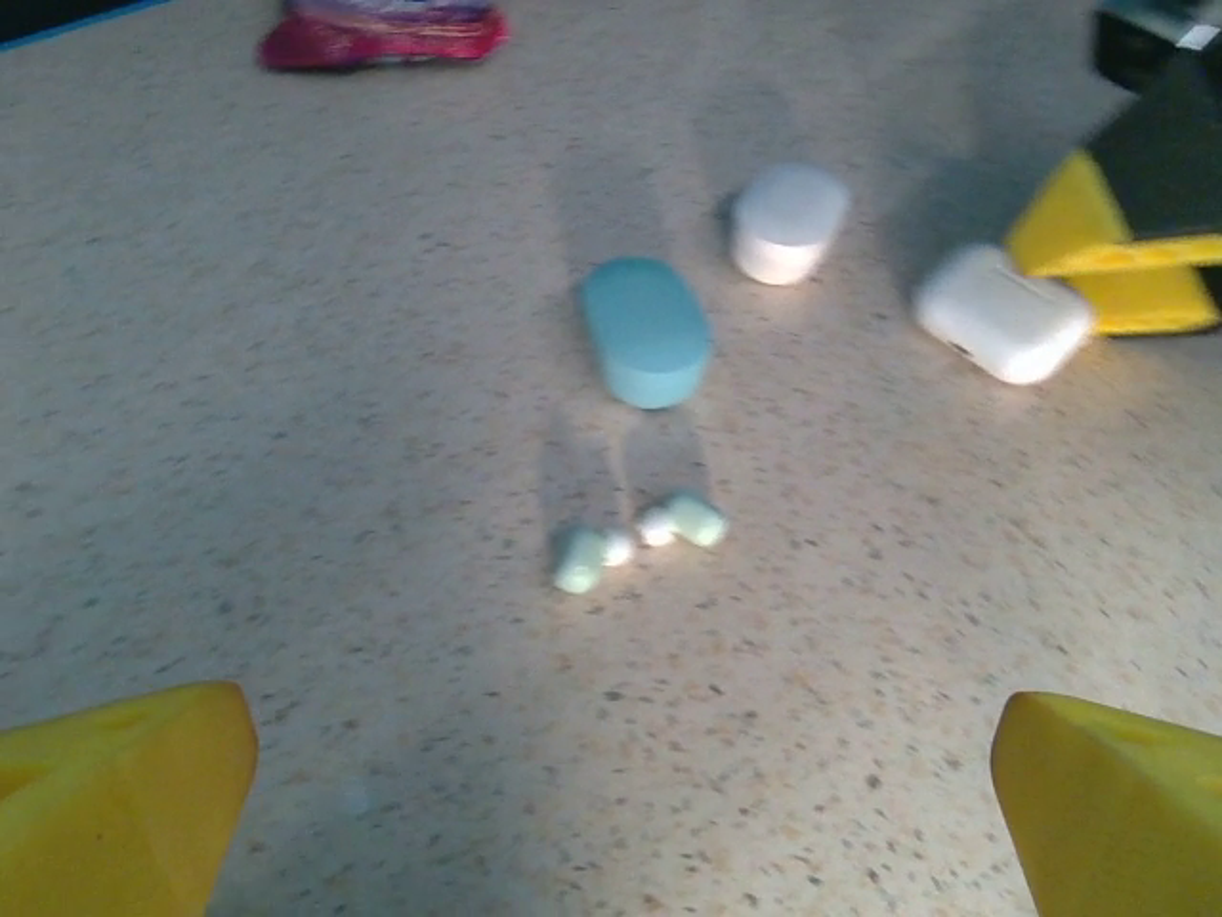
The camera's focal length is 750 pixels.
Operator: I'm curious, is the white case @ x=789, y=222 narrower than 90 millimeters? (yes/no)
Robot: yes
Operator: From the white case @ x=789, y=222, in which camera directions and by how much does the light-blue case @ x=646, y=333 lie? Left/right, up/down, forward/back please.
Robot: left by 59 millimeters, down by 50 millimeters, back by 37 millimeters
